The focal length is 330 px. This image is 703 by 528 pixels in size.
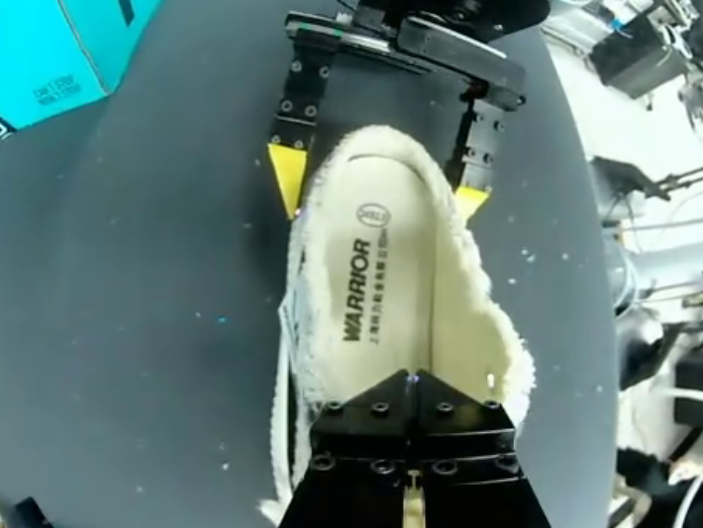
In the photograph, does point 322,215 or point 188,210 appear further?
point 188,210

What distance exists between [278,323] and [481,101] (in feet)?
0.542

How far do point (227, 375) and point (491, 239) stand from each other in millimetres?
189

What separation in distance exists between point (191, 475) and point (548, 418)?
0.258 meters

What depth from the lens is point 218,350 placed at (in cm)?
16.7

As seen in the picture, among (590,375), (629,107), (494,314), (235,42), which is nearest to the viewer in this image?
(494,314)

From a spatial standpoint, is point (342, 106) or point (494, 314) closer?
point (494, 314)

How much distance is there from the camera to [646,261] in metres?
0.679

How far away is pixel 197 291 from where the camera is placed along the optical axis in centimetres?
17.0

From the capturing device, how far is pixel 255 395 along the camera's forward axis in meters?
0.168

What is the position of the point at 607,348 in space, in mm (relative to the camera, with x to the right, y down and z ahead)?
(231, 82, 227)

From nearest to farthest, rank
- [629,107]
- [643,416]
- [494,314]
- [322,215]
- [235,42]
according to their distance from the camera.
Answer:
[494,314]
[322,215]
[235,42]
[643,416]
[629,107]

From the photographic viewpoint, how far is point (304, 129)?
143 millimetres

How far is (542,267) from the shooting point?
0.719ft

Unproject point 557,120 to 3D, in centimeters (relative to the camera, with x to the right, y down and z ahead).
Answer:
(19.5, -14.3, 25.1)

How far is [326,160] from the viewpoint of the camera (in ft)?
0.496

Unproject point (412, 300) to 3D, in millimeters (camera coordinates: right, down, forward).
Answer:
(31, 19, 166)

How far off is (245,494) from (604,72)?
7.691 feet

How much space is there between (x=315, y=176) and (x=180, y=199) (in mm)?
89

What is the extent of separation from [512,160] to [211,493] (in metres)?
0.317

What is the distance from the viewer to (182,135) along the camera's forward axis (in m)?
0.177

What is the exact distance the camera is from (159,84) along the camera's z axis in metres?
0.177

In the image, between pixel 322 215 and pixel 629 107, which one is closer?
pixel 322 215
